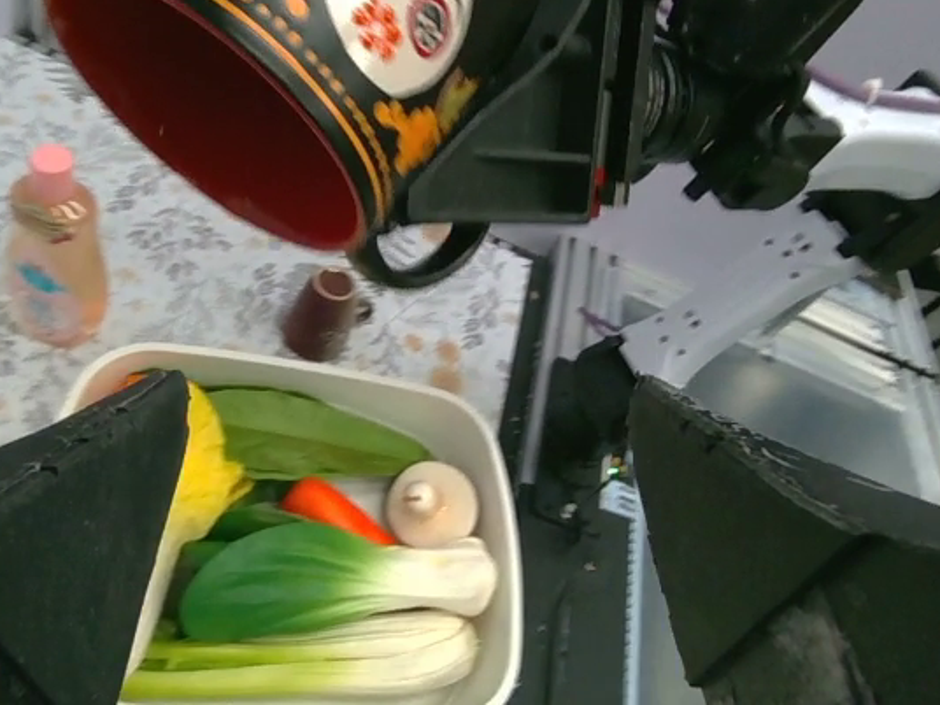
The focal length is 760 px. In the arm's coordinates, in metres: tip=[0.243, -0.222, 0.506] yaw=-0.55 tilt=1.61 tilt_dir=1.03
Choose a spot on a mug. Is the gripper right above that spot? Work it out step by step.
Mug: at (367, 20)
Where the gripper would land: below the picture
Error right in the picture ~ -0.019 m
Error up in the picture ~ 0.074 m
Picture right, in the arm's axes = (cos(yaw), sin(yaw)) = (cos(-0.55), sin(-0.55)) = (0.853, -0.523)
Picture up, in the arm's axes = (-sin(yaw), cos(yaw)) = (0.523, 0.853)
Move = error right * picture right + error up * picture up = -0.019 * (0.853, -0.523) + 0.074 * (0.523, 0.853) = (0.022, 0.073) m
Target = tip + move = (0.243, -0.222) + (0.022, 0.073) = (0.265, -0.149) m
Distance to move = sqrt(0.022**2 + 0.073**2) = 0.076 m
Lined up (within 0.02 m)? 0.076 >= 0.02, so no
